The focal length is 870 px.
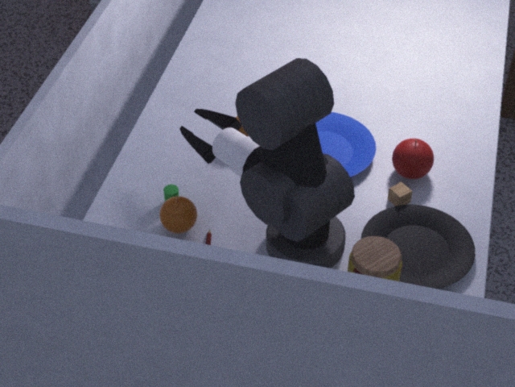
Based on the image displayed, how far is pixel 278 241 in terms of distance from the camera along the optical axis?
154.0 cm

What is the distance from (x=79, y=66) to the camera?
5.622ft

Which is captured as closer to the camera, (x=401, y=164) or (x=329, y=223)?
(x=329, y=223)

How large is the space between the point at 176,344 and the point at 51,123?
72.7cm

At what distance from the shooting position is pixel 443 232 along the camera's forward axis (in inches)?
62.80

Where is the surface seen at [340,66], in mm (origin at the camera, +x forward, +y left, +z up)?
(1967, -188, 286)

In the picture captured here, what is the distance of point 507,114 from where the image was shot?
3.030m

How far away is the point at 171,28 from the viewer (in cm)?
225.5

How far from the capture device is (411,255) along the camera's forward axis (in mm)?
1560

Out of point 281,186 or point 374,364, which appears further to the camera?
point 281,186

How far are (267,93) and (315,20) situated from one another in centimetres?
80.9

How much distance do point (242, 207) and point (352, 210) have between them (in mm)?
207

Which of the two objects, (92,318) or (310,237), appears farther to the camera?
(310,237)

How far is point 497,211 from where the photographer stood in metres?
2.720

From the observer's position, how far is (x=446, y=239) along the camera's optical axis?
5.204 ft

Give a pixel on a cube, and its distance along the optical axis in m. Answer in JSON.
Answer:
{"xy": [399, 194], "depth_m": 1.630}

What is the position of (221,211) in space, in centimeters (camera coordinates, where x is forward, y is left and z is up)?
(164.1, 6.7, -3.4)

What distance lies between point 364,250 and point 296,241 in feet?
0.418
